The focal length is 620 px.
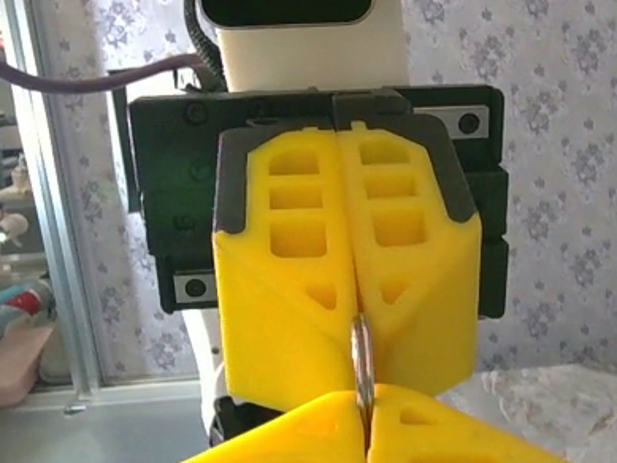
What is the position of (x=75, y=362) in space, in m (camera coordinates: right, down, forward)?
(-0.275, 0.154, 0.771)

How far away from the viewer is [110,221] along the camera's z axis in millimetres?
741

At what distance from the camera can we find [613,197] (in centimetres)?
70.6

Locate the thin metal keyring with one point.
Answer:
(364, 354)

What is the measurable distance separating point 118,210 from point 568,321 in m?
0.559

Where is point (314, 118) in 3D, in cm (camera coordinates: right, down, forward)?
(0.2, -2.9, 15.6)

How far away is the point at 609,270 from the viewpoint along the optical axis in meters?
0.733

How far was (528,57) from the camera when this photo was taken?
663mm

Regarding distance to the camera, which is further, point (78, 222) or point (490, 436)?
point (78, 222)

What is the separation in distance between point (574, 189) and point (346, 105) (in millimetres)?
633

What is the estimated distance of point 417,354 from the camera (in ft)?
0.339

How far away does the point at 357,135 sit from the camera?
140mm

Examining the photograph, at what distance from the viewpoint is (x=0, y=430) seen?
28.04 inches

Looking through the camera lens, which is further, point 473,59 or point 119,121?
point 473,59

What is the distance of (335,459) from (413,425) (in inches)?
0.53

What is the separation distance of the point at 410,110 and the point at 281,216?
5.6 centimetres

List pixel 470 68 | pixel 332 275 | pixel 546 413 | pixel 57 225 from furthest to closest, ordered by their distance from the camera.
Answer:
pixel 57 225 > pixel 470 68 > pixel 546 413 > pixel 332 275

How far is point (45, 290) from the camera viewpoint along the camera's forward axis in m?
1.013
